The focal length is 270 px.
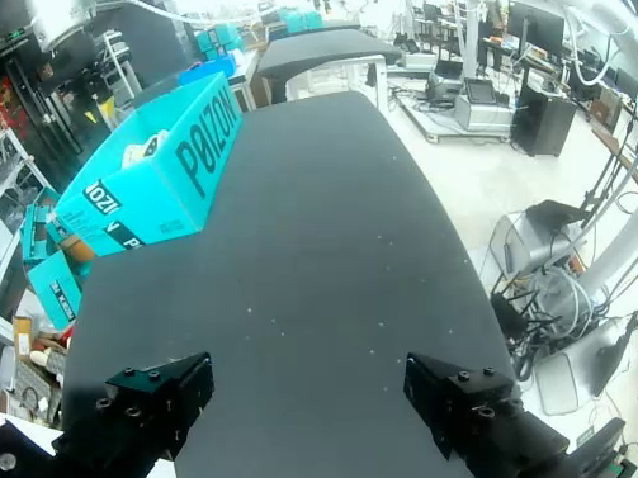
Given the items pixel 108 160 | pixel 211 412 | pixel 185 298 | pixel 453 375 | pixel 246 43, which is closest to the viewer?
pixel 453 375

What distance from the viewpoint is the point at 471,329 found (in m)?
0.25

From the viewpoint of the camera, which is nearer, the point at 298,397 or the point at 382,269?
the point at 298,397

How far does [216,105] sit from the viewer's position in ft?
1.59

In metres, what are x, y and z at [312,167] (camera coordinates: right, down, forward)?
(-0.011, -0.125, 0.461)

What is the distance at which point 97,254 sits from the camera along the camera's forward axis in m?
0.42

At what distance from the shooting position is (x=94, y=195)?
1.004 ft

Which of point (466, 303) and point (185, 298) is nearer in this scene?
point (466, 303)

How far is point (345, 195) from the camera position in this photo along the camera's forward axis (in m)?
0.40

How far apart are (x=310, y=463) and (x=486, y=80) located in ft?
7.03

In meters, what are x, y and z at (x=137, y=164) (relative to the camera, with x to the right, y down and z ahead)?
(-0.238, -0.106, 0.287)

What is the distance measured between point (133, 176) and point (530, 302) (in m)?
1.18

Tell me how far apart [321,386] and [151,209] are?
34.4 centimetres

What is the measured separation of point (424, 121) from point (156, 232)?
6.242 feet

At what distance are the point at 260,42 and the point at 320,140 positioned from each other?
6.329 feet

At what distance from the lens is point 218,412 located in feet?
0.76

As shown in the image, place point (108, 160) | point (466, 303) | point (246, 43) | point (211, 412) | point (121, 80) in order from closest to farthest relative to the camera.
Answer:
point (211, 412), point (466, 303), point (108, 160), point (246, 43), point (121, 80)

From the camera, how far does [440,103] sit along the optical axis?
73.64 inches

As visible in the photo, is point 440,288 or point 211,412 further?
point 440,288

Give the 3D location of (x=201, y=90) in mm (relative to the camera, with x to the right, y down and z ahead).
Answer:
(-289, -382, 552)

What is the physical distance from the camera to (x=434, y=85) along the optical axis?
182.3 centimetres

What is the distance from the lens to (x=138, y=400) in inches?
2.29

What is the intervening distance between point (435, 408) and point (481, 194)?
1582mm
